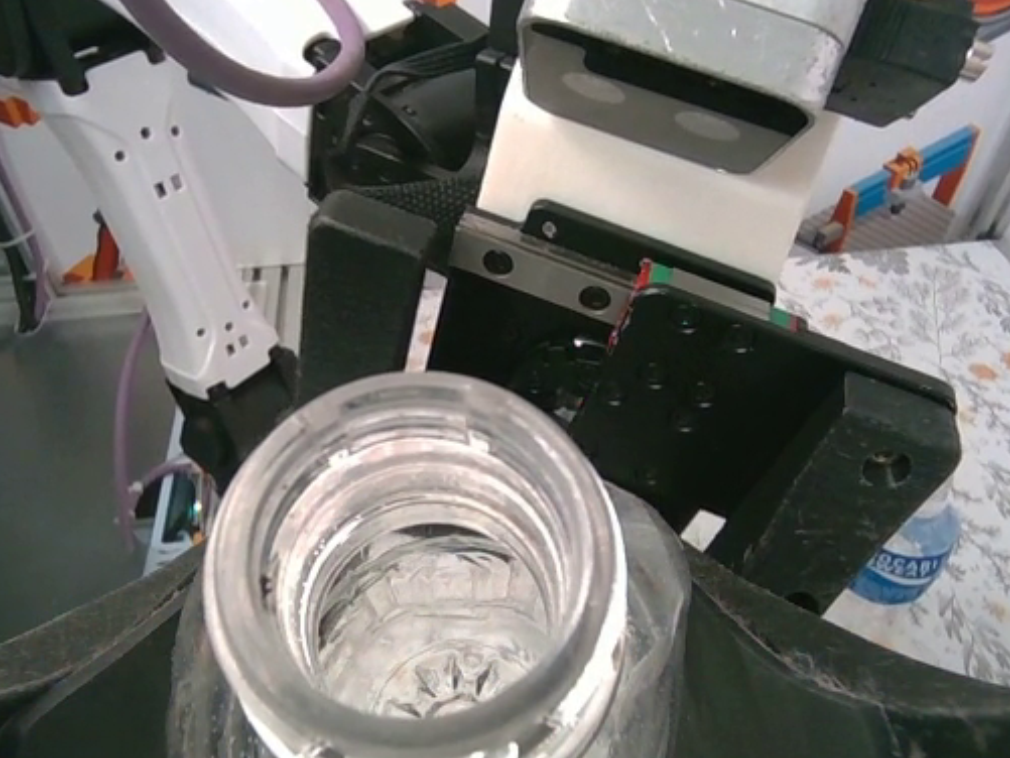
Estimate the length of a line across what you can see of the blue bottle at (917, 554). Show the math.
Actual size: about 6.9 cm
Endpoints: (873, 601), (956, 514)
Apparent size = sqrt((956 - 873)^2 + (601 - 514)^2) = 120 px
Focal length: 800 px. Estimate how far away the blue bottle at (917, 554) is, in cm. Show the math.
Distance = focal length * actual size / apparent size = 800 * 6.9 / 120 = 46.0 cm
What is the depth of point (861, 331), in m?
0.746
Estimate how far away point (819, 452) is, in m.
0.135
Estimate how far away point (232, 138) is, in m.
0.740
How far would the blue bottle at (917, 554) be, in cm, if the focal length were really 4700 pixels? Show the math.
Distance = focal length * actual size / apparent size = 4700 * 6.9 / 120 = 270.2 cm
